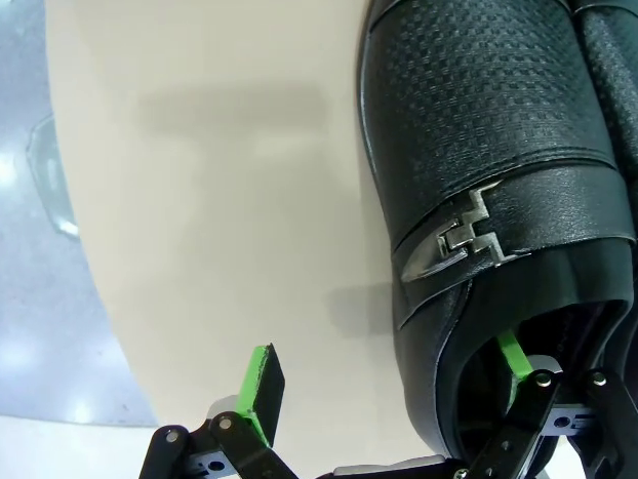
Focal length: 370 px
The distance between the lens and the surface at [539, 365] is 3.8 inches.
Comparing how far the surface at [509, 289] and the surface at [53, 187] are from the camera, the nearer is the surface at [509, 289].
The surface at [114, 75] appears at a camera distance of 5.4 inches.
